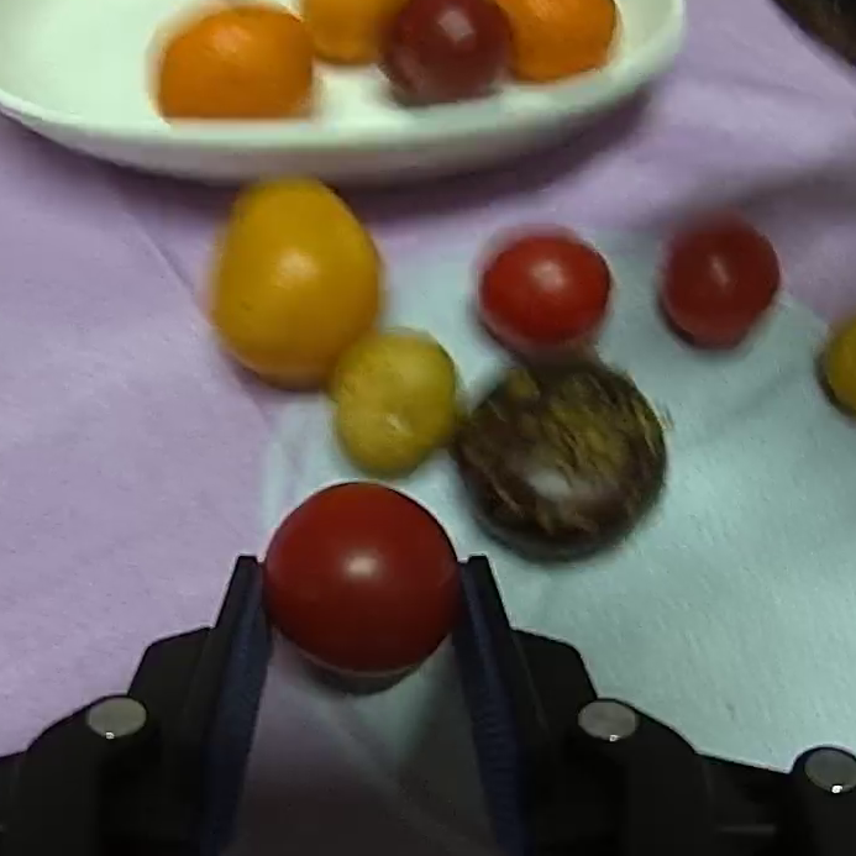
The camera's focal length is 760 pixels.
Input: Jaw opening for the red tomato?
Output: 0.030 m
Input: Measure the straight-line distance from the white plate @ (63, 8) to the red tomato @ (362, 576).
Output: 0.259 m
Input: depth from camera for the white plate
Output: 0.256 m
